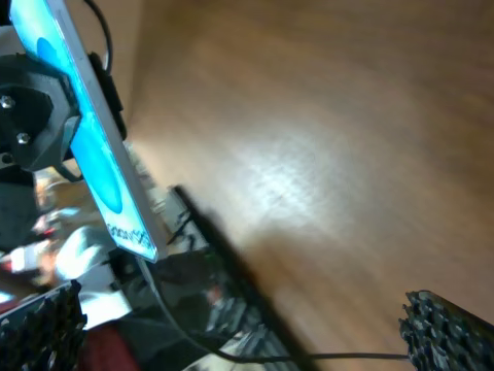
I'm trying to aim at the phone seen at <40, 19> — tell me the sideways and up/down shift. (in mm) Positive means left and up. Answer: [92, 77]
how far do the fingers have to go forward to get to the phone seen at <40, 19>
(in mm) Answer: 93
